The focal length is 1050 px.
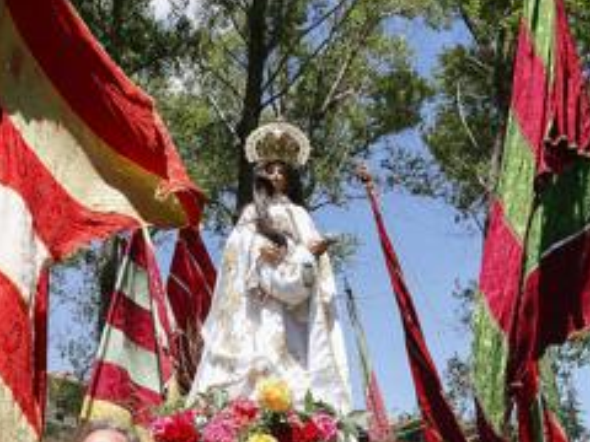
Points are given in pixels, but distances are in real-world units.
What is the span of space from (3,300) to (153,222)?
1350mm

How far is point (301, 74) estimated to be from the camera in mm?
25503

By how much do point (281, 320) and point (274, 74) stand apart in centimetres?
1716

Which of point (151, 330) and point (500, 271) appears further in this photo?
point (151, 330)

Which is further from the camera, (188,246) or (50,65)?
(188,246)

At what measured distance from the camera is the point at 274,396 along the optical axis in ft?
20.8

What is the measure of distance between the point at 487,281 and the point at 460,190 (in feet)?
74.8

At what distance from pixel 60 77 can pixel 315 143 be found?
66.1 feet

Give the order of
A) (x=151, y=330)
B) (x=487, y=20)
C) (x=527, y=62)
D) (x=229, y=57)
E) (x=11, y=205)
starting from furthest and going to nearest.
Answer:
1. (x=229, y=57)
2. (x=487, y=20)
3. (x=151, y=330)
4. (x=527, y=62)
5. (x=11, y=205)

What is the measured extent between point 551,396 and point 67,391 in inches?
577

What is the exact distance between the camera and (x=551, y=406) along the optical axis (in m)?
10.8

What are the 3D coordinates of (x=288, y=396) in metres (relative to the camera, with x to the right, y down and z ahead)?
(-0.04, 1.09, 6.44)

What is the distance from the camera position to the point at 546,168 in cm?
753

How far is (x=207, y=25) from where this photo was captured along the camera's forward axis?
77.8 ft

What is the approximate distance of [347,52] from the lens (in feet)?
85.3

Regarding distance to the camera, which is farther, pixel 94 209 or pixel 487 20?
pixel 487 20

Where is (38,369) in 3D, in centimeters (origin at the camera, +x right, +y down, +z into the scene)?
(-154, 89, 622)

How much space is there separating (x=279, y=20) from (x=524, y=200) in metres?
17.0

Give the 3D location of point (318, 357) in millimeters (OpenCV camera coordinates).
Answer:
(169, 999, 7628)

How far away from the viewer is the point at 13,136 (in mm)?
6818

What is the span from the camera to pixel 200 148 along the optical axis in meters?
27.3

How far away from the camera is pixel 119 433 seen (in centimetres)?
374

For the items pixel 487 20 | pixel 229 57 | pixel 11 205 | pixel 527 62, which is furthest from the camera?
pixel 229 57
